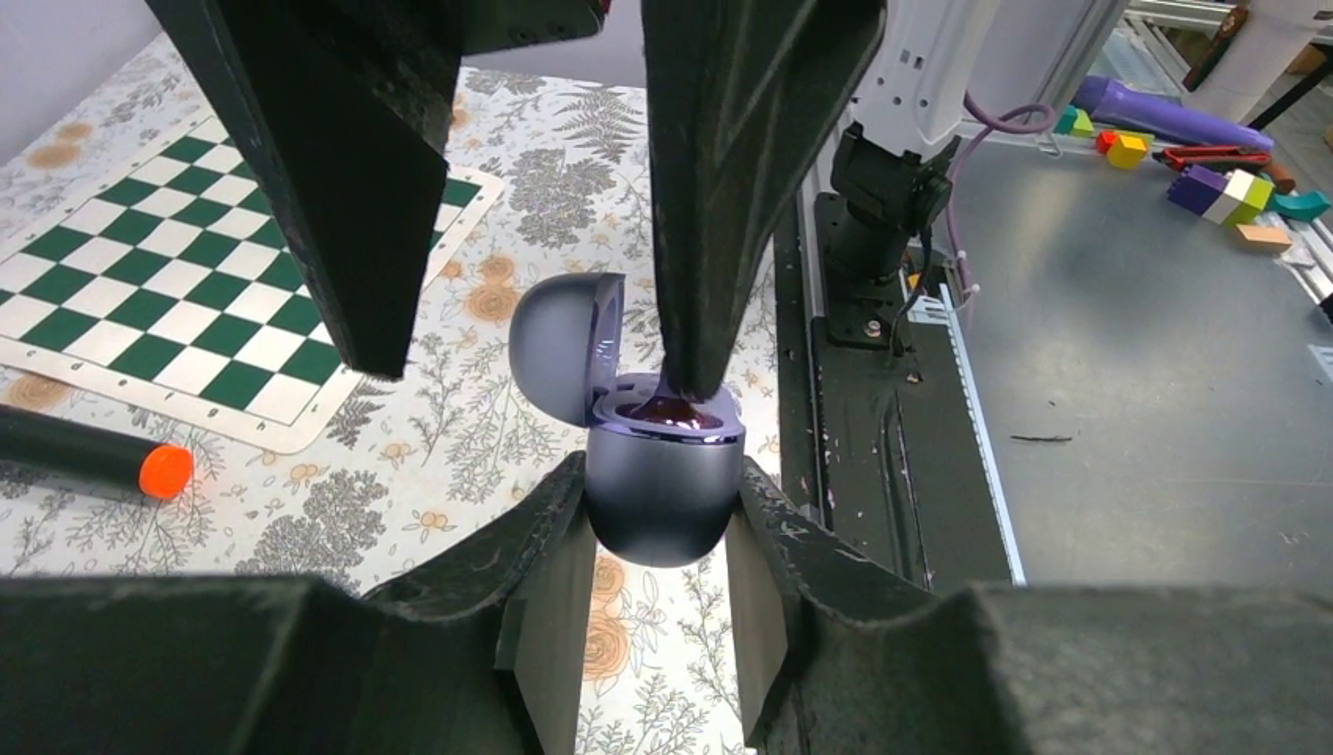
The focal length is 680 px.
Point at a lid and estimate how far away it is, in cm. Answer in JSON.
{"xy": [571, 307], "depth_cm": 10.9}
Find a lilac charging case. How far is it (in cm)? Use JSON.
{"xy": [664, 441], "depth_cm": 10.7}
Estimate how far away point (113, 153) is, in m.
0.628
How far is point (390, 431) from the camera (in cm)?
47.2
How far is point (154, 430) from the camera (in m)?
0.454
